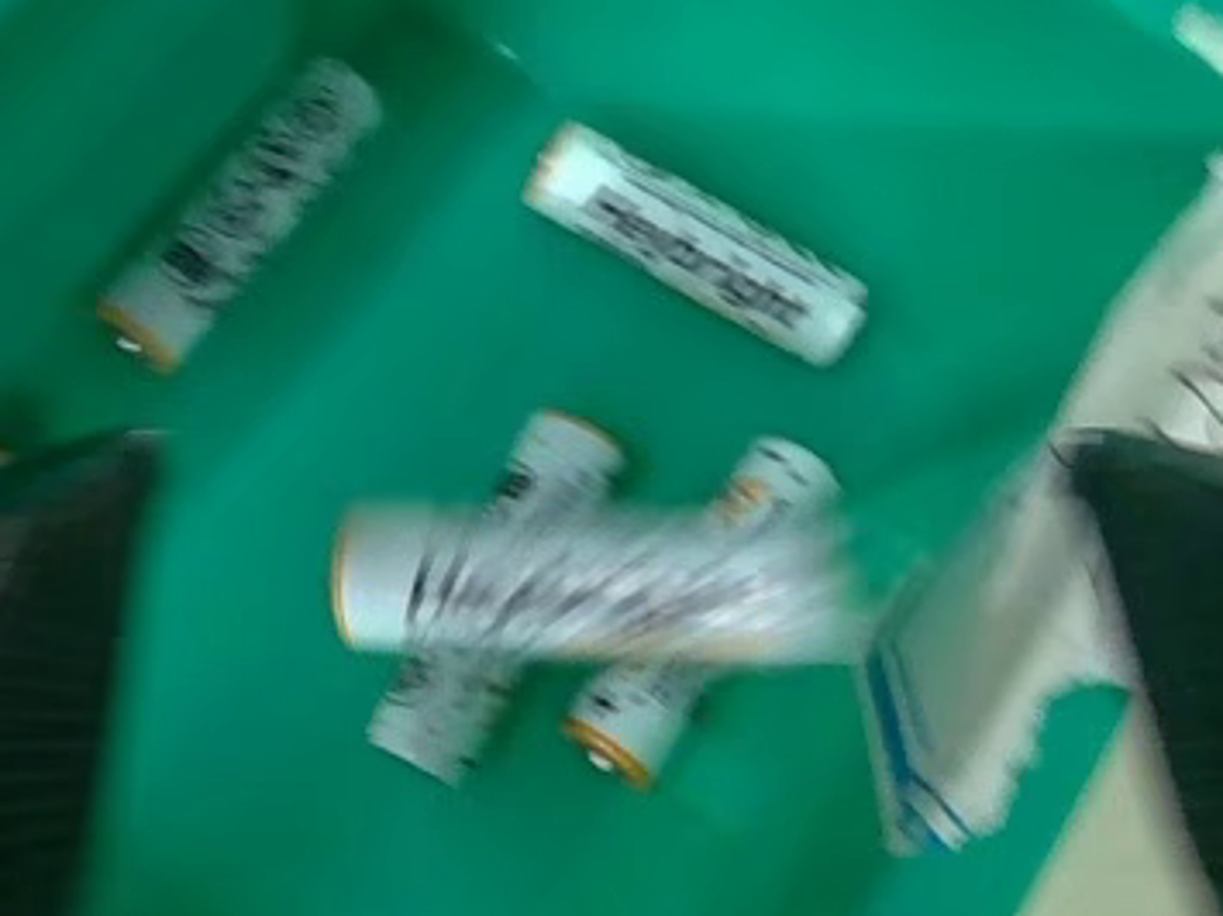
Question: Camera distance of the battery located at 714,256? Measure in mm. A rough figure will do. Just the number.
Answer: 199

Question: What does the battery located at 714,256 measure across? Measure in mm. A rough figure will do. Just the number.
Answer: 14

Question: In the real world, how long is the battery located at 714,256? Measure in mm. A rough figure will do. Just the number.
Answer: 52

